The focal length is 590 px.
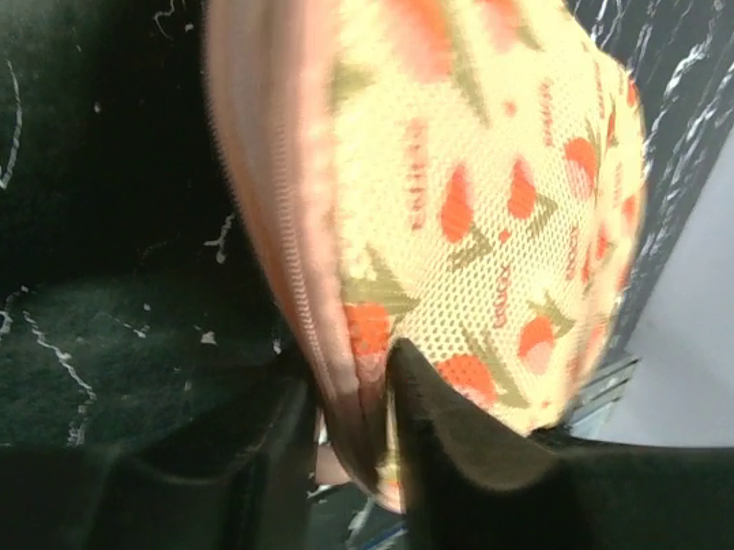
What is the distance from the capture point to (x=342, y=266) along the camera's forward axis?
0.121 metres

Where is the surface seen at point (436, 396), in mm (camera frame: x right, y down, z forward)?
(12, 21, 100)

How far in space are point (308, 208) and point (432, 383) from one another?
0.040 m

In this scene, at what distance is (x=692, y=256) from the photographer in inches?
26.29

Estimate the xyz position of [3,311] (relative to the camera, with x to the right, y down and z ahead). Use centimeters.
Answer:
(-8.6, 0.9, 13.7)

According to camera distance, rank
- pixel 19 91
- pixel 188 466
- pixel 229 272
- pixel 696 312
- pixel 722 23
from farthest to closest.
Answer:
pixel 696 312 > pixel 722 23 > pixel 229 272 > pixel 19 91 > pixel 188 466

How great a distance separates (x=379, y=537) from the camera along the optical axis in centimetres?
37.2

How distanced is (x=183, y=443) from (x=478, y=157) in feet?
0.368

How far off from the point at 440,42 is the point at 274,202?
0.217 feet

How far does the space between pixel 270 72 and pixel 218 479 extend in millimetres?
79

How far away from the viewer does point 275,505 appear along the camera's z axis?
0.286 ft

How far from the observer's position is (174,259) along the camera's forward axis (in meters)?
0.167

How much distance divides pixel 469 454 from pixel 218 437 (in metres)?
0.034

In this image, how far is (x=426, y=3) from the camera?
0.467 feet

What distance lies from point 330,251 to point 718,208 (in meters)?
0.669

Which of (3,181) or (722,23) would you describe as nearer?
(3,181)

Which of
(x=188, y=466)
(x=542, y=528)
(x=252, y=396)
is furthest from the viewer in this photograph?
(x=252, y=396)

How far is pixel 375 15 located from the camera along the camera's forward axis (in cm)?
13.1

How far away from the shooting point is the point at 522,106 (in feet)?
0.563

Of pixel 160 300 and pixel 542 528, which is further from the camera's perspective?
pixel 160 300

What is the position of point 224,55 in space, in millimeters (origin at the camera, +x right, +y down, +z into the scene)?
(-28, -43, 113)

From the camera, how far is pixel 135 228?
0.154 m
